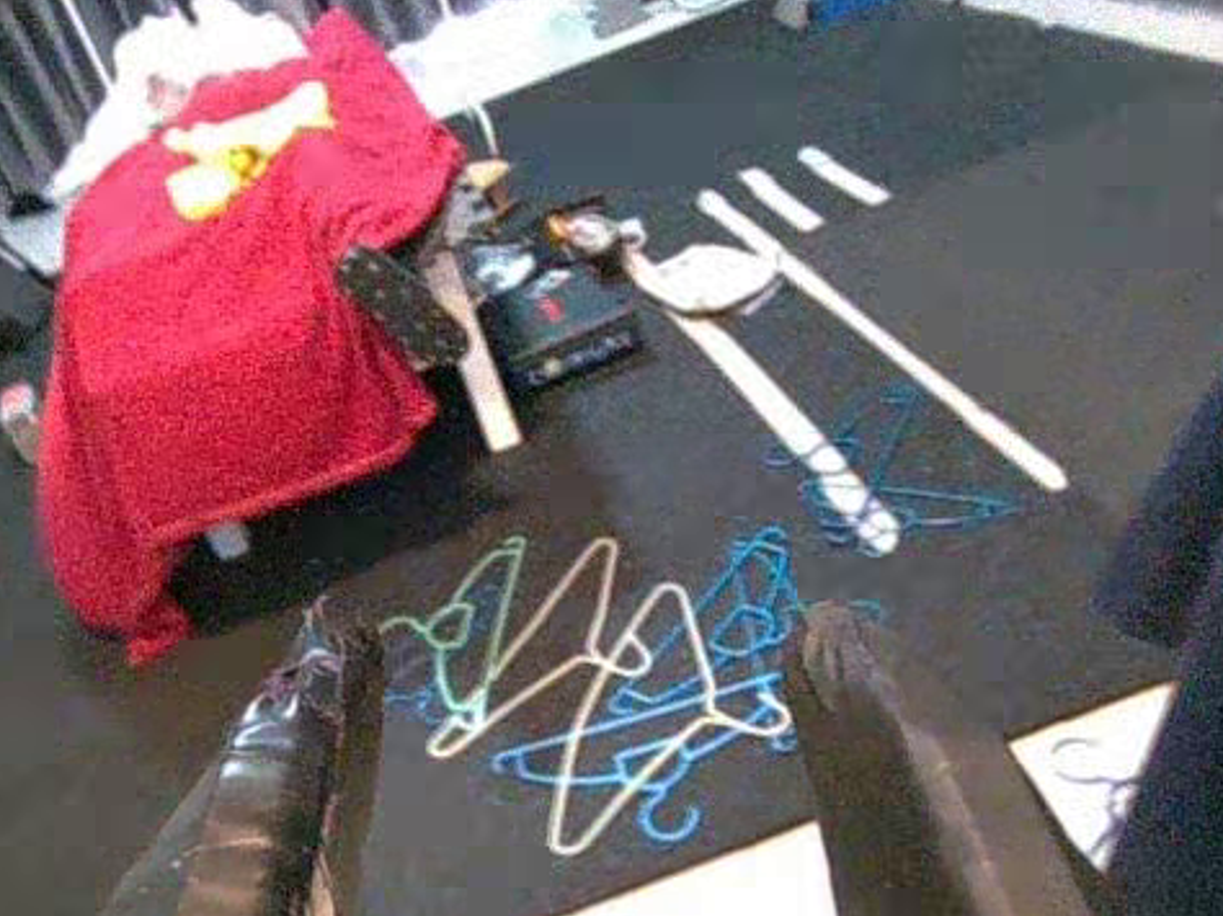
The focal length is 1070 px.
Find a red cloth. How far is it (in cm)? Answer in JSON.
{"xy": [220, 328], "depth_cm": 119.8}
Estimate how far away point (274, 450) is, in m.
1.241
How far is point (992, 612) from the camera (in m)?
1.058
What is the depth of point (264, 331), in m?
1.193
